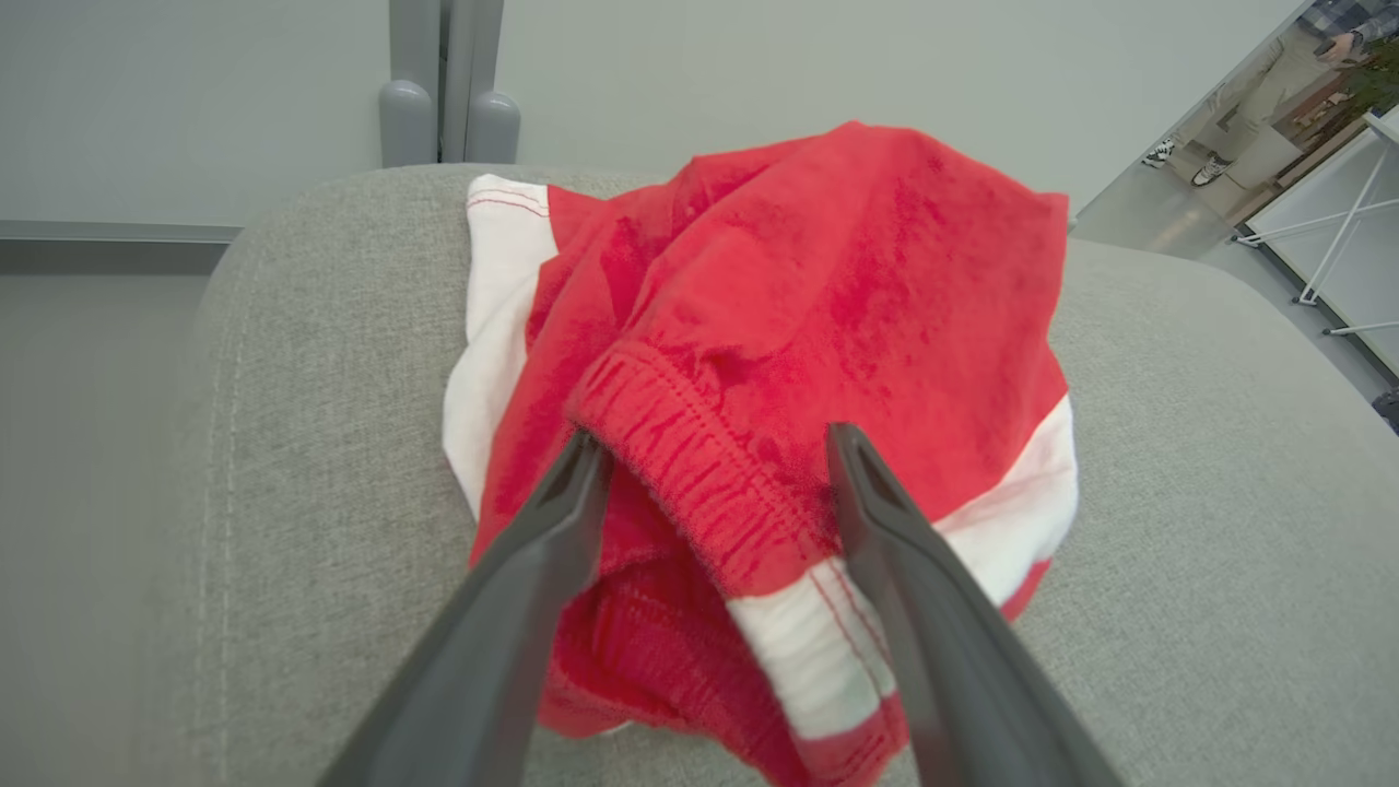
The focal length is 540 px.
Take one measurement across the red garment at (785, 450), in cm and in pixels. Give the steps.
Actual span ≈ 13.9 cm
Edges: (504, 416), (1075, 485)
Span in pixels = √((1075 - 504)² + (485 - 416)²) = 575 px
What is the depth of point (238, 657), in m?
0.124
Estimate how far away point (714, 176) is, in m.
0.132
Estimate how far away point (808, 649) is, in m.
0.087
